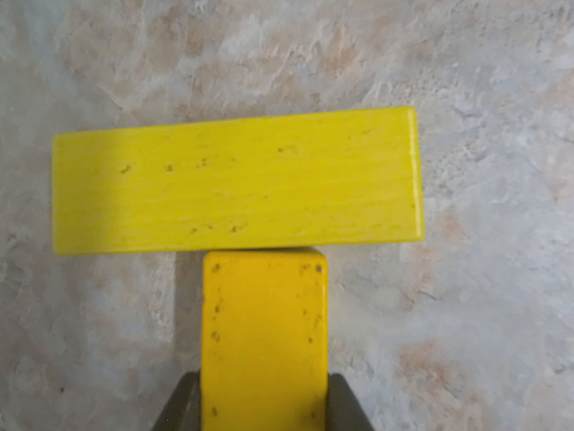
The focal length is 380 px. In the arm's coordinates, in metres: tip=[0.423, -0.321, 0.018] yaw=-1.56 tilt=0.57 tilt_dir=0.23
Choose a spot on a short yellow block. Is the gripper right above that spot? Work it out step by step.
Short yellow block: pixel (264, 314)
Where the gripper would land: (268, 386)
Error right in the picture ≈ 0.002 m
Error up in the picture ≈ 0.020 m
Picture right, in the arm's axes = (cos(yaw), sin(yaw)) = (cos(-1.56), sin(-1.56)) = (0.011, -1.000)
Picture up, in the arm's axes = (-sin(yaw), cos(yaw)) = (1.000, 0.011)
Move = error right * picture right + error up * picture up = 0.002 * (0.011, -1.000) + 0.020 * (1.000, 0.011) = (0.020, -0.002) m
Goal = tip + move = (0.423, -0.321) + (0.020, -0.002) = (0.443, -0.323) m
Length of the move = sqrt(0.020^2 + (-0.002)^2) = 0.02010 m
Lined up (within 0.02 m)? 0.02010 >= 0.02, so no
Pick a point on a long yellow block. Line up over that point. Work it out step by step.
Long yellow block: pixel (237, 180)
Where the gripper would land: (268, 386)
Error right in the picture ≈ -0.004 m
Error up in the picture ≈ 0.048 m
Picture right, in the arm's axes = (cos(yaw), sin(yaw)) = (cos(-1.56), sin(-1.56)) = (0.011, -1.000)
Picture up, in the arm's axes = (-sin(yaw), cos(yaw)) = (1.000, 0.011)
Move = error right * picture right + error up * picture up = -0.004 * (0.011, -1.000) + 0.048 * (1.000, 0.011) = (0.048, 0.005) m
Goal = tip + move = (0.423, -0.321) + (0.048, 0.005) = (0.471, -0.316) m
Length of the move = sqrt(0.048^2 + 0.005^2) = 0.048 m
Lined up already (within 0.02 m)? 0.048 >= 0.02, so no
